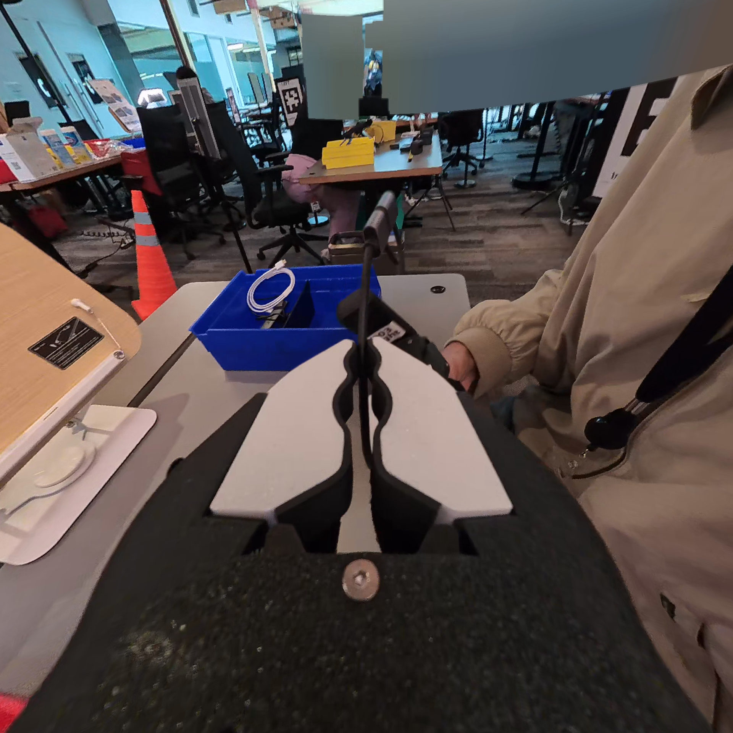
The z-distance from the camera to the spot at pixel (400,562) is 0.051 m.
The z-distance from the camera to the spot at pixel (409,418) is 0.085 m.
The depth gap between the spot at pixel (587,527) and the farther spot at pixel (685,311) is 0.172 m.
Between the spot at pixel (654,233) and the spot at pixel (290,261), the object deeper in the scene is the spot at pixel (290,261).
Along the camera's viewing axis, the spot at pixel (304,308) is 0.612 m out.
The segment joining the spot at pixel (685,311) and the spot at pixel (587,527) has a length of 0.272 m.
The straight-line distance between the spot at pixel (290,261) and the spot at pixel (409,418) is 2.670 m.
